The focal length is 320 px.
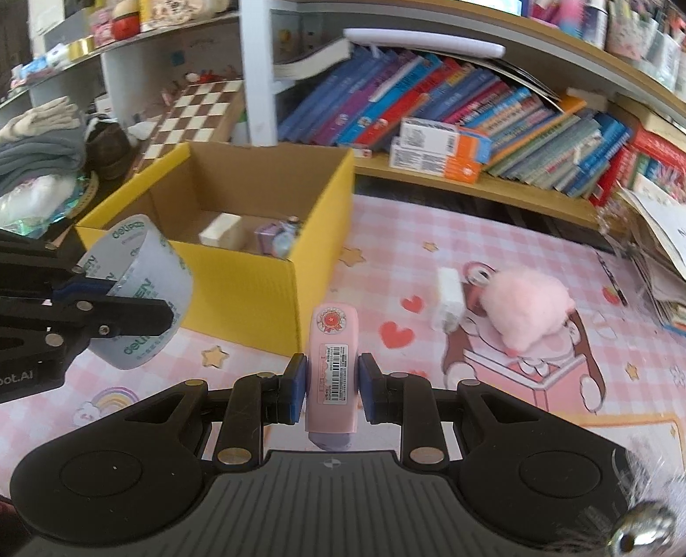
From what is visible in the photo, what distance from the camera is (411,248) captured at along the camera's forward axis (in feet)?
1.41

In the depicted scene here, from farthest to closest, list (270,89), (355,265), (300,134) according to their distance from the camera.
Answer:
(300,134) > (270,89) > (355,265)

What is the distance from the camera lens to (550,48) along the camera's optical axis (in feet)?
1.22

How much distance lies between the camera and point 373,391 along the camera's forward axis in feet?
0.34

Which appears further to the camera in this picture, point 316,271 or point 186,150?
point 186,150

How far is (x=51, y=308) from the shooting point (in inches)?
3.46

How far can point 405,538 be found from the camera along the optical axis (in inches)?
1.38

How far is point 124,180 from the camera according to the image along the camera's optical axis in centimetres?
45.1

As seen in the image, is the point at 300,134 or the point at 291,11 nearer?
the point at 291,11

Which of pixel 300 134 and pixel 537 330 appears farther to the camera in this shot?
pixel 300 134

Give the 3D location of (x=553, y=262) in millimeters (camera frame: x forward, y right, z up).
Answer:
(429, 325, 25)

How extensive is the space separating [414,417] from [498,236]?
0.46 metres

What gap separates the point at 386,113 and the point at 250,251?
0.33 m

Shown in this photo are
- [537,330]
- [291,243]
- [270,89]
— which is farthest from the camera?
[270,89]

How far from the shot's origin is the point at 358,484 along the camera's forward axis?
0.156ft

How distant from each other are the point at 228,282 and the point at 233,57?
2.369 feet

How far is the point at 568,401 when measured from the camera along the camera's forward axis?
0.864 feet

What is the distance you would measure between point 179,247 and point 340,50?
0.39 meters

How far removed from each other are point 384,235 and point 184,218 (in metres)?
0.29

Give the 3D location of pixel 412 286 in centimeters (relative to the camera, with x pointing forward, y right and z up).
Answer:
(37.7, 8.1, -1.0)

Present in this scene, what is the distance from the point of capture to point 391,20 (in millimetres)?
525

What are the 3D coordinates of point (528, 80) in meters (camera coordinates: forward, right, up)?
(0.417, 0.320, 0.338)

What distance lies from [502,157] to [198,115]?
53.7cm
